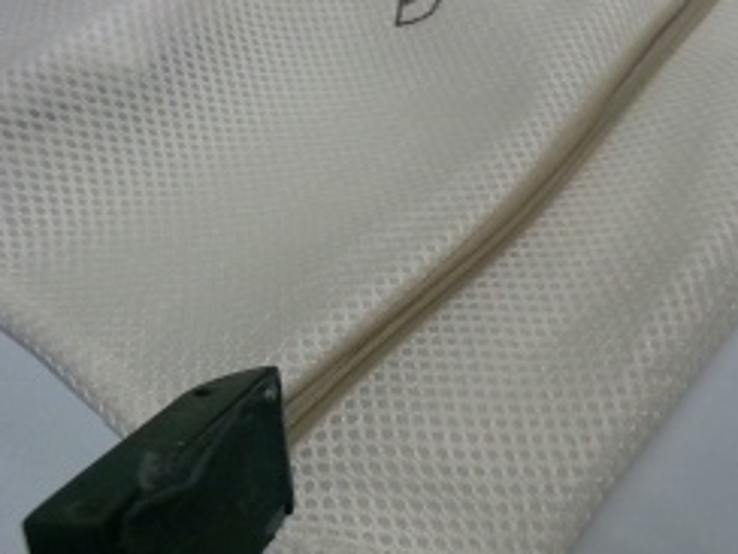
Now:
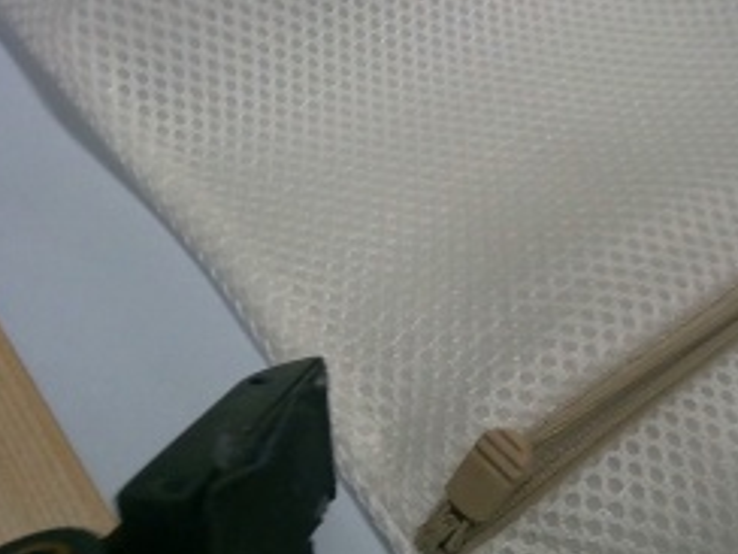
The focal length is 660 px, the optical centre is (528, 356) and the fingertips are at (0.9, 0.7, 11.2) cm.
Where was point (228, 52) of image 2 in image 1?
[34, 187]
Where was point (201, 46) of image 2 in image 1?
[10, 186]
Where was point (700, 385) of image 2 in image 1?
[417, 335]
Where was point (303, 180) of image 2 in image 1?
[107, 267]
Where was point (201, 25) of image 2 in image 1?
[7, 170]
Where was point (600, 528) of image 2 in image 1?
[343, 450]
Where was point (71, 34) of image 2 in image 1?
out of view
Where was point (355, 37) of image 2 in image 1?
[140, 156]
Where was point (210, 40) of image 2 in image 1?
[17, 180]
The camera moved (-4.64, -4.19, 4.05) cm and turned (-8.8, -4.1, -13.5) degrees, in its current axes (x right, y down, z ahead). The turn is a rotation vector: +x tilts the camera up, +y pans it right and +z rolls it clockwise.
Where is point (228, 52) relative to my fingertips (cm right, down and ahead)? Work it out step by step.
In image 1: (34, 187)
Lens distortion: small
Without the rotation = (34, 187) rotated by (8.8, 4.1, 13.5) degrees = (139, -24)
Shift in x = 139 - 228 = -89 px
Pixels from centre = 139 - 528 = -389 px
Depth = (focal length * move right - pixels from centre * move ahead) / shift = (660 * (-4.64) - (-389) * 4.05) / (-89) = (-3062.4 - (-1575.45)) / (-89) = -1486.95 / (-89) = 16.7 cm
Right of the camera = (x - centre x) * depth / focal length = (228 - 528) * 16.7 / 660 = -7.6 cm
Down from the camera = (y - centre y) * depth / focal length = (52 - 356) * 16.7 / 660 = -7.7 cm
Offset = (right, down, depth) - fingertips = (-7.6, -7.7, 16.7) - (0.9, 0.7, 11.2) = (-8.5, -8.4, 5.5) cm
Is that point where the fingertips would close? no
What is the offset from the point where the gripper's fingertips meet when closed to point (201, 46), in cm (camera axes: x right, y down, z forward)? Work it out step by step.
In image 1: (10, 186)
Lens distortion: small
Without the rotation = (10, 186) rotated by (8.8, 4.1, 13.5) degrees = (117, -30)
Shift in x = 117 - 201 = -84 px
Pixels from centre = 117 - 528 = -411 px
Depth = (focal length * move right - pixels from centre * move ahead) / shift = (660 * (-4.64) - (-411) * 4.05) / (-84) = (-3062.4 - (-1664.55)) / (-84) = -1397.85 / (-84) = 16.6 cm
Right of the camera = (x - centre x) * depth / focal length = (201 - 528) * 16.6 / 660 = -8.2 cm
Down from the camera = (y - centre y) * depth / focal length = (46 - 356) * 16.6 / 660 = -7.8 cm
Offset = (right, down, depth) - fingertips = (-8.2, -7.8, 16.6) - (0.9, 0.7, 11.2) = (-9.1, -8.5, 5.4) cm
Is that point where the fingertips would close? no
